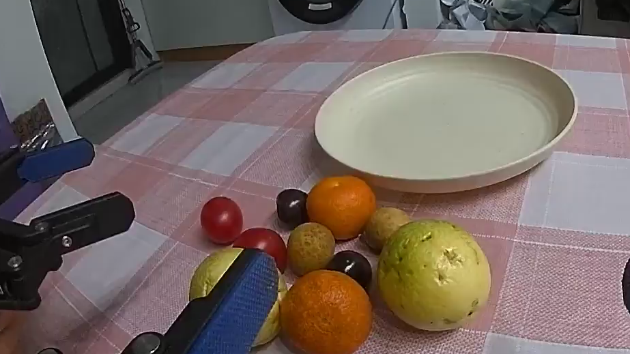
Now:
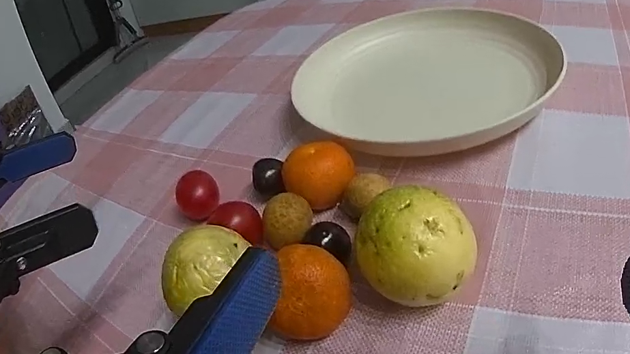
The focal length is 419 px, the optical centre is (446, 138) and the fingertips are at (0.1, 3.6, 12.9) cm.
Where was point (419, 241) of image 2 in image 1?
[439, 269]
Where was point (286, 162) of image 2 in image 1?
[310, 194]
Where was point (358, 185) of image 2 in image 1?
[380, 218]
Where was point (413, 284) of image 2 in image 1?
[432, 309]
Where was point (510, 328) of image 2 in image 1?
[519, 352]
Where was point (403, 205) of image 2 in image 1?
[425, 236]
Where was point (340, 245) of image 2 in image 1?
[362, 272]
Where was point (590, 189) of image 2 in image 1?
[597, 227]
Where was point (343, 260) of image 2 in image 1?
[365, 286]
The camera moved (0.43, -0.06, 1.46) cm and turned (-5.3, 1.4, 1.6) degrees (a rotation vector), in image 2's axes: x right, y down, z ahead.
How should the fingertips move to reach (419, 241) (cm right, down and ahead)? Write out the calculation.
Same point in image 1: (439, 269)
Lens distortion: small
Corrected for the turn = (439, 269) rotated by (5.3, -1.4, -1.6) degrees = (432, 228)
Shift in x = 432 - 419 = 13 px
Pixels from centre = 432 - 446 = -14 px
Depth = (focal length × move right - pixels from centre × move ahead) / shift = (419 × 0.43 - (-14) × 1.46) / 13 = (180.17 - (-20.44)) / 13 = 200.61 / 13 = 15.4 cm
Right of the camera = (x - centre x) × depth / focal length = (419 - 446) × 15.4 / 419 = -1.0 cm
Down from the camera = (y - centre y) × depth / focal length = (241 - 138) × 15.4 / 419 = 3.8 cm
From the fingertips = (right, down, depth) - fingertips = (-1.0, 3.8, 15.4) - (0.1, 3.6, 12.9) = (-1.1, 0.2, 2.5) cm
Between the fingers? no
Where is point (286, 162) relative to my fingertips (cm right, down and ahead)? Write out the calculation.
Same point in image 1: (310, 194)
Lens distortion: too large to triangulate
Depth by eye ≈ 20.9 cm
Right of the camera ≈ -8.4 cm
Down from the camera ≈ 1.3 cm
From the fingertips = (right, down, depth) - fingertips = (-8.4, 1.3, 20.9) - (0.1, 3.6, 12.9) = (-8.5, -2.3, 8.0) cm
Between the fingers? no
